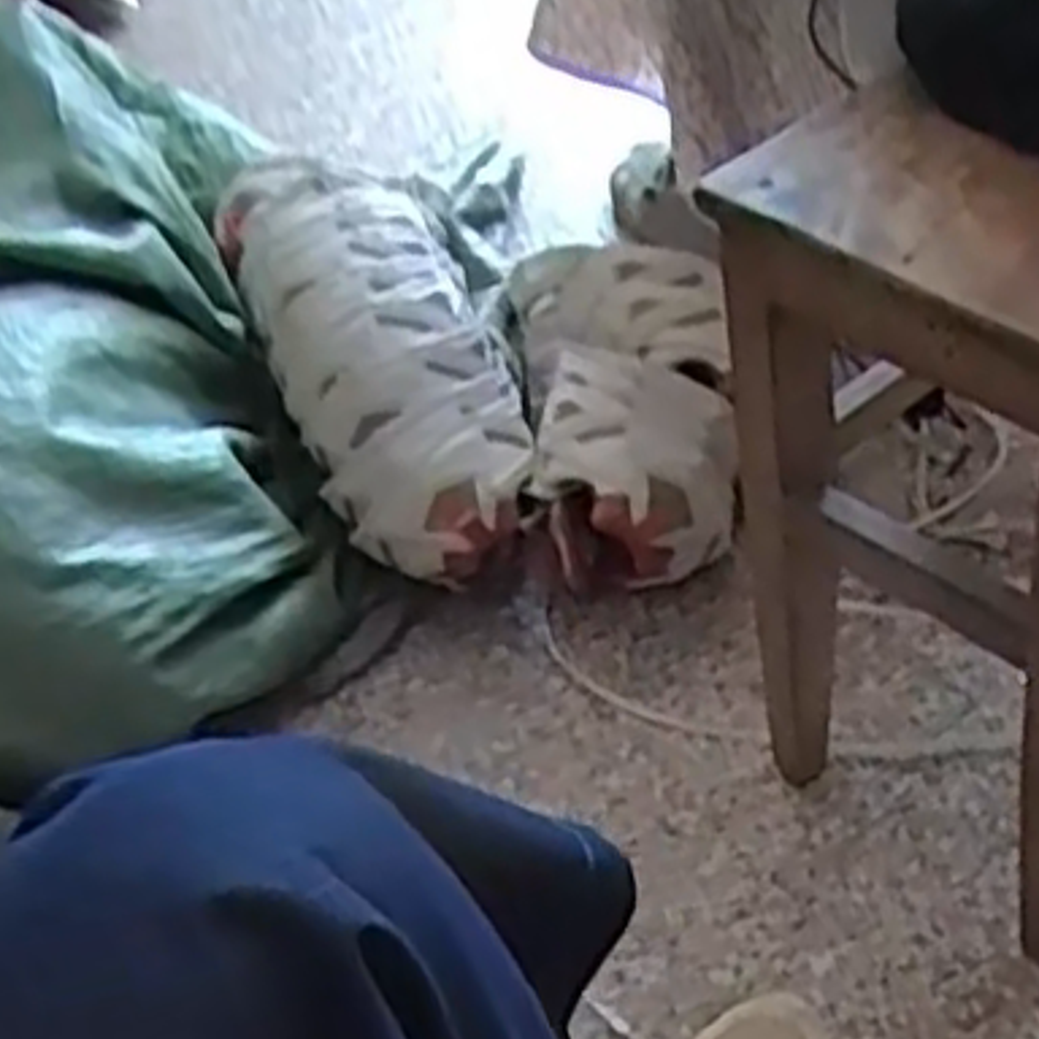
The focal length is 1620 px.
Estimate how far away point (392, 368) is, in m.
1.14
